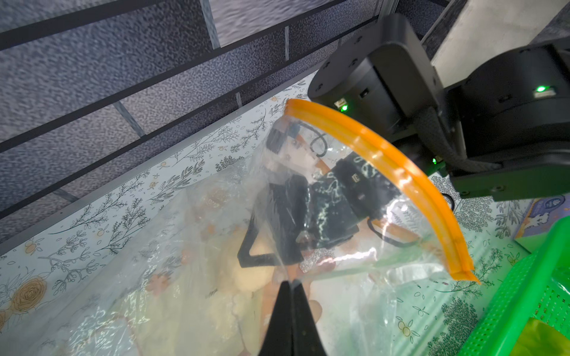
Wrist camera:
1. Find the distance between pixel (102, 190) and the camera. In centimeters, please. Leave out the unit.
35.9
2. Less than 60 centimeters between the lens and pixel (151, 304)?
Yep
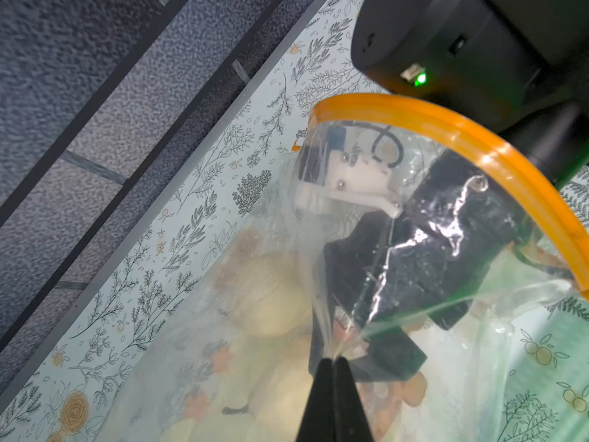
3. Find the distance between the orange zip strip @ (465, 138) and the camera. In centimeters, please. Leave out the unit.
8.1
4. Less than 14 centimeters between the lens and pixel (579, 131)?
Yep
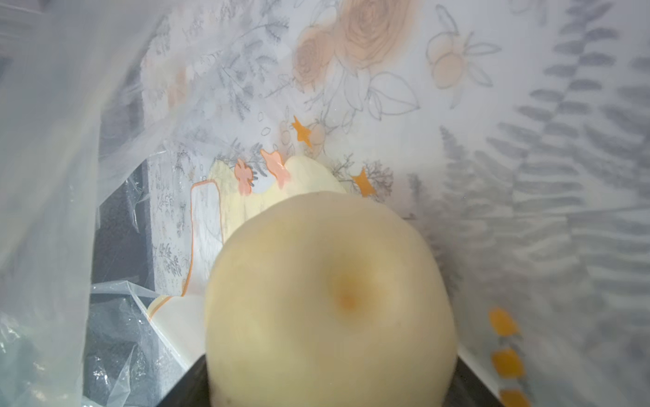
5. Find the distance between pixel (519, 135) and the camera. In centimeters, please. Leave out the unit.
8.8
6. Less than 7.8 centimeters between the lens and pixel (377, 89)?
Nope
